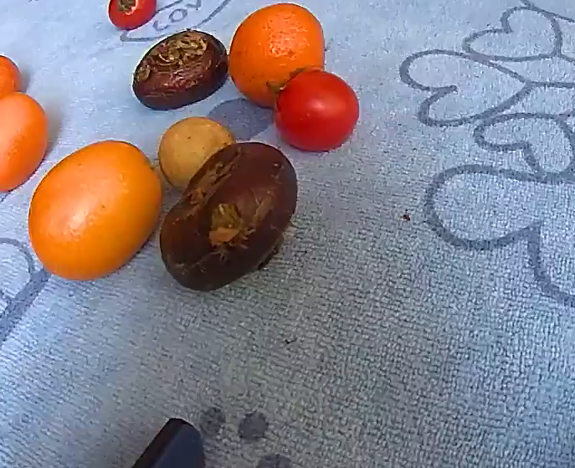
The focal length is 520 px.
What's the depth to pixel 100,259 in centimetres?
14.4 centimeters
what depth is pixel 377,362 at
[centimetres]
11.9 centimeters
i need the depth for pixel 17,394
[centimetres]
13.4 centimeters
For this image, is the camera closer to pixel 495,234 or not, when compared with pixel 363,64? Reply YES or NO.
YES
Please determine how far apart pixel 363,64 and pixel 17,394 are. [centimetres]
17.6 centimeters
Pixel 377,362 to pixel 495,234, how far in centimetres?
5.1 centimeters
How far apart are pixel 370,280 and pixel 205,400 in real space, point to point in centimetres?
5.3 centimeters
